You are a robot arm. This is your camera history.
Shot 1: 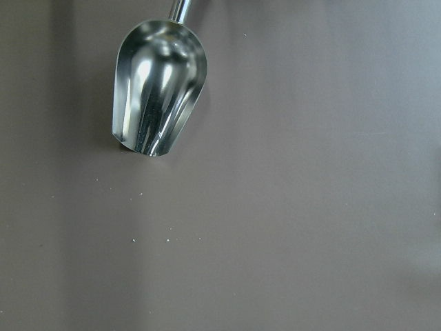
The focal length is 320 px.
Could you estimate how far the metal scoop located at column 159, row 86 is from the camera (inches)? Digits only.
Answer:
14.0
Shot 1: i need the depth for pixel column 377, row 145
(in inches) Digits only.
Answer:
15.6
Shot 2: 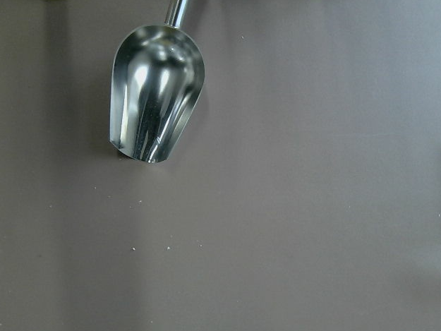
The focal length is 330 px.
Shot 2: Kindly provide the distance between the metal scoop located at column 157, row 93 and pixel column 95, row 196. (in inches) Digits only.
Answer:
5.5
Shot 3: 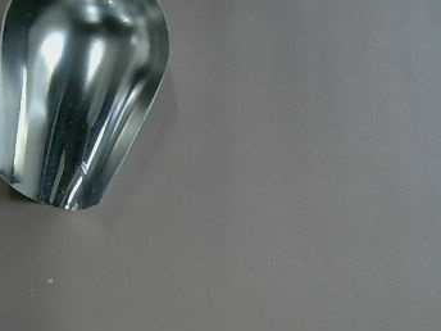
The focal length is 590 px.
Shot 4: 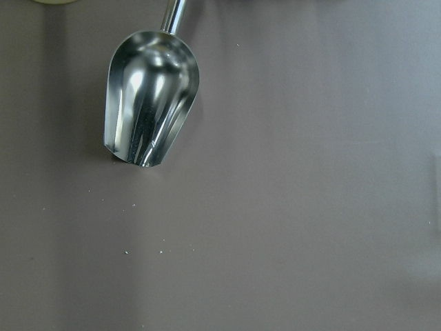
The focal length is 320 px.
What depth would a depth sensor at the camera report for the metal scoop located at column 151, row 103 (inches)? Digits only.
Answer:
14.0
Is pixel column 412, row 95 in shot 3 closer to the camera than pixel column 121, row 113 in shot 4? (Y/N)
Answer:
N
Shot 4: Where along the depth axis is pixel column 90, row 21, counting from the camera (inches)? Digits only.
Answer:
14.9
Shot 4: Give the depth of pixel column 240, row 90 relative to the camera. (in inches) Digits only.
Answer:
15.3
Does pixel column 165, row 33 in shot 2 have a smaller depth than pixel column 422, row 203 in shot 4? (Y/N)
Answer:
Y
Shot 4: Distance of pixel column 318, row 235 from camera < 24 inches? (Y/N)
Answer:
Y
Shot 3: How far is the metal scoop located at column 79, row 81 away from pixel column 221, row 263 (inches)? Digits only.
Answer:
5.7
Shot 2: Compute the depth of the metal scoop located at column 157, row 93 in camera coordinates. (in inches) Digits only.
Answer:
14.2
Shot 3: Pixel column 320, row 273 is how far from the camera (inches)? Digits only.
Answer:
15.2
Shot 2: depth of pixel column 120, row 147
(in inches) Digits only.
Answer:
14.2
